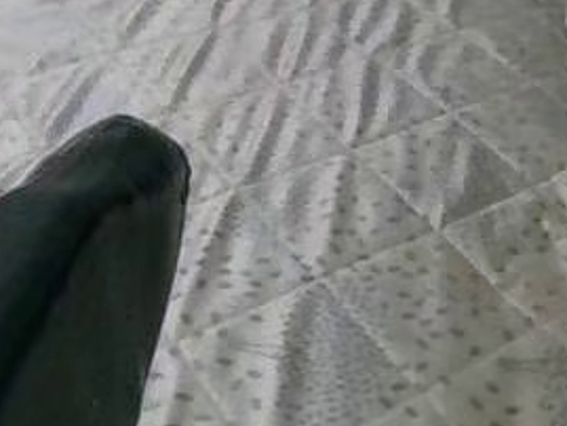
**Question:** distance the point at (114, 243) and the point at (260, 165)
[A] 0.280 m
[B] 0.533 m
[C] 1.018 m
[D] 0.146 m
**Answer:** [B]

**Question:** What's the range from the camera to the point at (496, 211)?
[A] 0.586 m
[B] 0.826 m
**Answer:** [A]

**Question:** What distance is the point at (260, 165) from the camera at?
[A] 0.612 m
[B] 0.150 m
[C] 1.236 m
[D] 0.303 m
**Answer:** [A]

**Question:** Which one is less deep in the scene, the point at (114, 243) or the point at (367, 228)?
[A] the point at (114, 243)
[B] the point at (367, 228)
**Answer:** [A]

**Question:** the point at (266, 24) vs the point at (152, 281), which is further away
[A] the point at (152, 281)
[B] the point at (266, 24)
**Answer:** [B]

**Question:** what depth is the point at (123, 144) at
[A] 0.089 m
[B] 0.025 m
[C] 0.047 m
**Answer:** [A]

